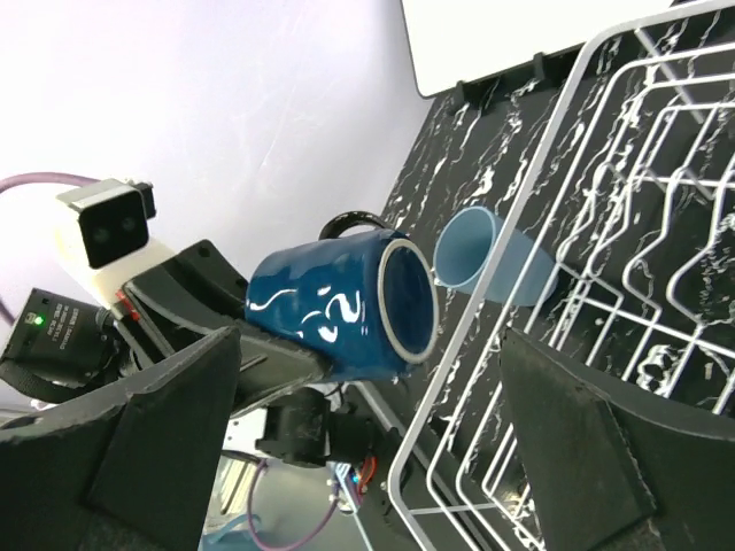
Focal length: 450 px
Suppose the picture is rotated 180 degrees. Which side of the gripper would the light blue cup seen at <465, 243> then be on, right or left?
=> left
If this photo were placed immediately to the left of another photo, would the rack seen at <644, 258> be closer to the join than to this photo's outer edge?
=> yes
